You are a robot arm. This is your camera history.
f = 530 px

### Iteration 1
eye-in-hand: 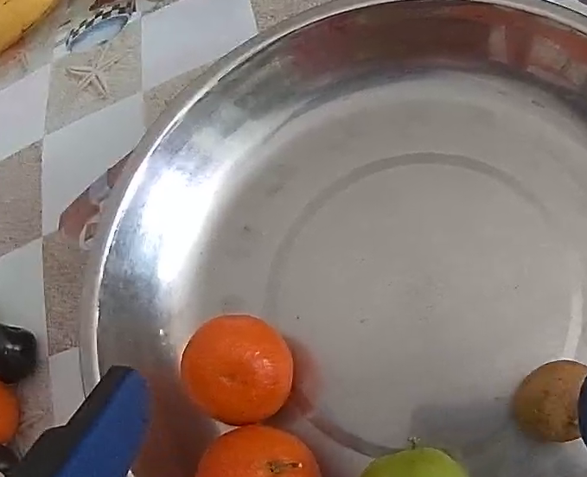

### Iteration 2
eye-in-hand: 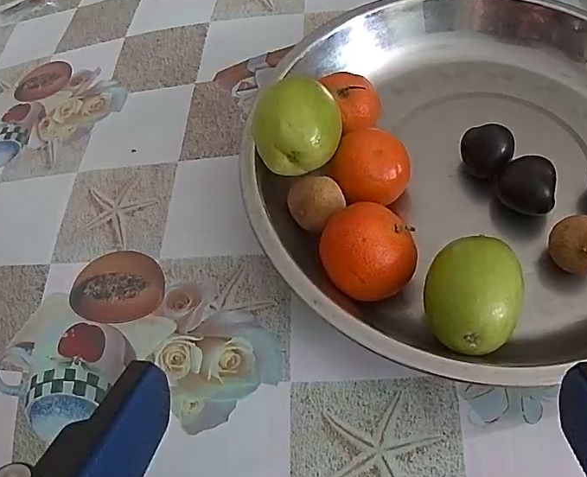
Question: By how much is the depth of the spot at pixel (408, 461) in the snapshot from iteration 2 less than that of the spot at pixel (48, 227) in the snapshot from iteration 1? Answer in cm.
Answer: 6.4 centimetres

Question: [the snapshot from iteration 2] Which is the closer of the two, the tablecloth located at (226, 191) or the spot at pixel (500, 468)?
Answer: the spot at pixel (500, 468)

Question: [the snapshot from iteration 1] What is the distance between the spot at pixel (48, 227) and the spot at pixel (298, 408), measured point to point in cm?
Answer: approximately 15.9 centimetres

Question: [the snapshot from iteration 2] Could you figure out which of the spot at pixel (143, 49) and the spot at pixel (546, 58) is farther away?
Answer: the spot at pixel (143, 49)

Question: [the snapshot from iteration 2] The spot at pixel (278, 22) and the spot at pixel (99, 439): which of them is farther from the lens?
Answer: the spot at pixel (278, 22)

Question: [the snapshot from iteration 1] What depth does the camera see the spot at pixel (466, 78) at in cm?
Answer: approximately 20.3 centimetres

